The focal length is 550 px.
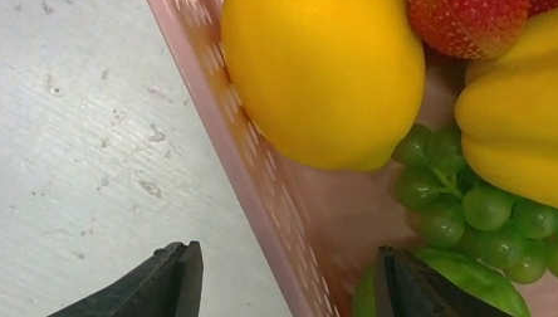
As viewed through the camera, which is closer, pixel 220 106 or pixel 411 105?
pixel 220 106

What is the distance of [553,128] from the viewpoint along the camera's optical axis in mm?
162

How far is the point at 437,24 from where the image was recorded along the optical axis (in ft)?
0.543

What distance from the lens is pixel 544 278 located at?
258mm

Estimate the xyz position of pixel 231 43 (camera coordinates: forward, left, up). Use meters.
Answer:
(0.181, 0.015, 0.037)

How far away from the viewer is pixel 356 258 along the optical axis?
25.2 centimetres

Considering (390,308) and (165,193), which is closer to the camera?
(390,308)

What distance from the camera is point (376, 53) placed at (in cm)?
17.0

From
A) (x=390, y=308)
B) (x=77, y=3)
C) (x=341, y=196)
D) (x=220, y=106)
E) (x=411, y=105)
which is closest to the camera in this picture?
(x=390, y=308)

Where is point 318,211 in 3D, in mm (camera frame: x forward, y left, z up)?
(246, -18, -24)

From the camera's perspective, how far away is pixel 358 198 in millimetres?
244

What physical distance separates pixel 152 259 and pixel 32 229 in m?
0.144

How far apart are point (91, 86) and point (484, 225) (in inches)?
6.69

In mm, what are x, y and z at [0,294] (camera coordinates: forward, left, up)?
(252, 128, -63)

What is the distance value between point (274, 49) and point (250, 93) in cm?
1.8

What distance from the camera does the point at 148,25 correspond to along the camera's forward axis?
8.91 inches

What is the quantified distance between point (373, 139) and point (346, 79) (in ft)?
0.080

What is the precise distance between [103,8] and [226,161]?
0.106 metres

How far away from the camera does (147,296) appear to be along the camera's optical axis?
9.9cm

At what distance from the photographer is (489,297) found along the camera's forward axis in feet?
0.651

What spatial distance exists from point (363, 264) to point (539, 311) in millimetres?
94

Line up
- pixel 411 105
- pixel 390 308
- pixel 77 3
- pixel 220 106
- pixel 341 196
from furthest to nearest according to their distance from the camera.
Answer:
pixel 341 196 → pixel 77 3 → pixel 411 105 → pixel 220 106 → pixel 390 308

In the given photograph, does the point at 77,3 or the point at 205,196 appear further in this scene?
the point at 205,196
